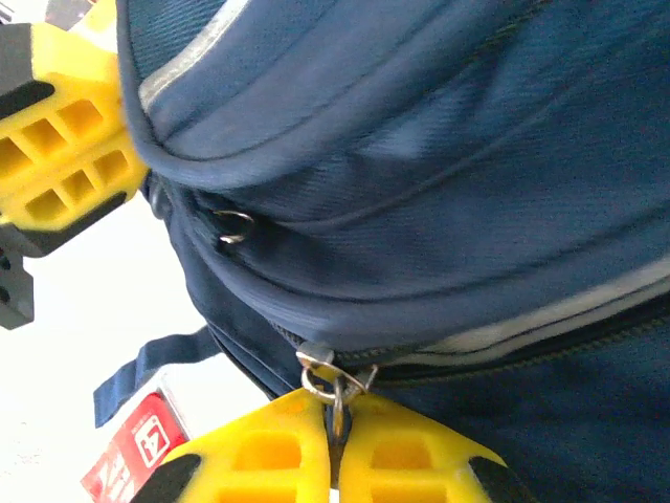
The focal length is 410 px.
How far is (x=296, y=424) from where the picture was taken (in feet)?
0.241

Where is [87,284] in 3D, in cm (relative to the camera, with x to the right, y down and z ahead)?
(-18.8, 2.2, 31.0)

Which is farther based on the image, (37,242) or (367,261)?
(37,242)

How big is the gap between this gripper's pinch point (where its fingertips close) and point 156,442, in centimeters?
17.4

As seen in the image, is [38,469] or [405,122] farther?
[38,469]

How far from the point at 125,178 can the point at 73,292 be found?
22.3 cm

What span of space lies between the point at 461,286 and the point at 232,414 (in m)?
0.172

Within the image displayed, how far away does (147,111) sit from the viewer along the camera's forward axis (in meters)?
0.095

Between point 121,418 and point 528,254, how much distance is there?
261mm

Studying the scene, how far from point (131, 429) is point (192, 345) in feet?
0.194

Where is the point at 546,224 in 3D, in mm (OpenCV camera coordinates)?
(36, -5, 70)

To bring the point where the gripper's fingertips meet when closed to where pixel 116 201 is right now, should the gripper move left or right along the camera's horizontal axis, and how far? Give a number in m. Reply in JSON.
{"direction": "left", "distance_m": 0.079}

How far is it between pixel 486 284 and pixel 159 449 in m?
0.214

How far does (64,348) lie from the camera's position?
302 millimetres

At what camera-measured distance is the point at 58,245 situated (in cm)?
14.0

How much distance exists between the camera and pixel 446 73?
0.064m

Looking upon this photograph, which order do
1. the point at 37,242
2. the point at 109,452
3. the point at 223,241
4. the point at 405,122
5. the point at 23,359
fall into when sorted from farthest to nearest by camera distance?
1. the point at 23,359
2. the point at 109,452
3. the point at 37,242
4. the point at 223,241
5. the point at 405,122

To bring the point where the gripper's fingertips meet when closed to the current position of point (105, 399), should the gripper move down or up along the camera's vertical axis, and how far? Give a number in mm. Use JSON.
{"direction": "down", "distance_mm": 56}

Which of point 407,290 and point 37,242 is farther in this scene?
point 37,242

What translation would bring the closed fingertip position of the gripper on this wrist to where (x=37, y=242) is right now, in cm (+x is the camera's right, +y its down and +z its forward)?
(-9.8, -4.0, 4.0)

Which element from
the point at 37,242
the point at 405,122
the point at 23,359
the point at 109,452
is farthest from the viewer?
the point at 23,359

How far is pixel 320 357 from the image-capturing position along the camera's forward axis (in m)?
0.082

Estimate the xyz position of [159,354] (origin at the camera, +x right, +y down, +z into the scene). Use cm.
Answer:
(-10.5, 6.0, 24.5)

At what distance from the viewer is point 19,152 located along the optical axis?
0.396 feet

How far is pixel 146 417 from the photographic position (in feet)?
0.765

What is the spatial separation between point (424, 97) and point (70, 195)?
0.396 feet

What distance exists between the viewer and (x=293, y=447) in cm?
7.0
